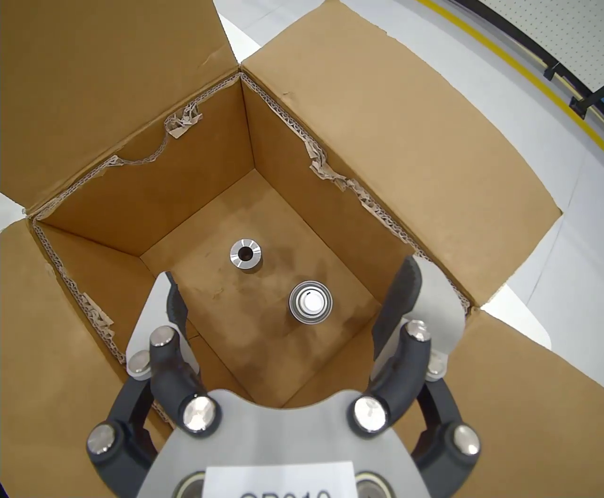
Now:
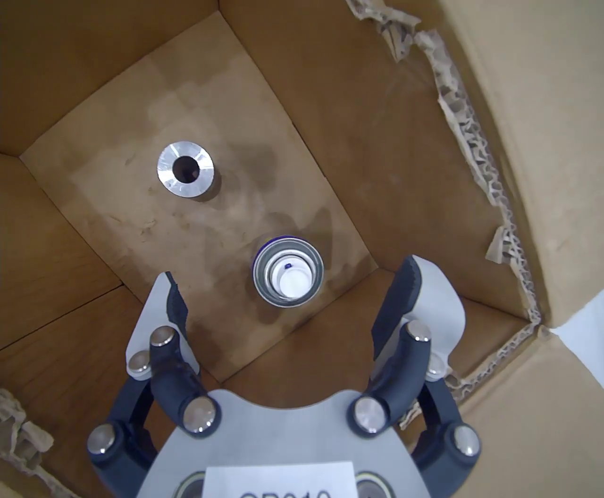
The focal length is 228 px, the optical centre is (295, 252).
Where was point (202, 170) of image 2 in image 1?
[254, 253]
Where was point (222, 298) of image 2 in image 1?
[267, 341]
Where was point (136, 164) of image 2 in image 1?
[212, 256]
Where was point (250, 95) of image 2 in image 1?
[275, 208]
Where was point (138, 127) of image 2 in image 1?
[214, 235]
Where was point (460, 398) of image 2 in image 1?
hidden
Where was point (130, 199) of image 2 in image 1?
[208, 277]
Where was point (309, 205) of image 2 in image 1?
[320, 267]
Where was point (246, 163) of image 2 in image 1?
[276, 246]
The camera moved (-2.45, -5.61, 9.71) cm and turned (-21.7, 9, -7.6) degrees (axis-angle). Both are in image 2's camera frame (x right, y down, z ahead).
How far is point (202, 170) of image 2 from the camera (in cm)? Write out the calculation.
Same point in image 1: (254, 253)
Lens distortion: small
With the camera's turn undone = (254, 253) rotated by (21.7, -9, 7.6) degrees = (217, 151)
Shift in y = 151 - 170 = -19 px
Pixels from centre = 151 - 252 = -101 px
Depth = (focal length * move down - pixels from centre * move ahead) / shift = (228 * (-5.61) - (-101) * 9.71) / (-19) = (-1279.08 - (-980.71)) / (-19) = -298.37 / (-19) = 15.7 cm
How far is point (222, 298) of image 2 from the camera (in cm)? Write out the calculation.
Same point in image 1: (267, 341)
Lens distortion: small
With the camera's turn undone = (267, 341) rotated by (21.7, -9, 7.6) degrees = (227, 245)
Shift in y = 245 - 298 = -53 px
Pixels from centre = 245 - 252 = -7 px
Depth = (focal length * move down - pixels from centre * move ahead) / shift = (228 * (-5.61) - (-7) * 9.71) / (-53) = (-1279.08 - (-67.97)) / (-53) = -1211.11 / (-53) = 22.9 cm
